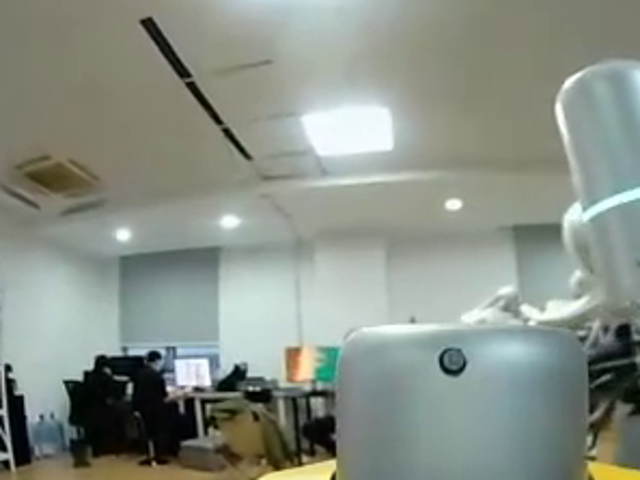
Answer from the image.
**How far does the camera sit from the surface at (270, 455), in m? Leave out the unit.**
3.202

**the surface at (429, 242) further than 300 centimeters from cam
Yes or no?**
Yes.

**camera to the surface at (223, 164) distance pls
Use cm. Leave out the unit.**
375.5

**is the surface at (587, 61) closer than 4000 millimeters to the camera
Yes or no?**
Yes.

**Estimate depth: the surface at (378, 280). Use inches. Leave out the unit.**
194.1

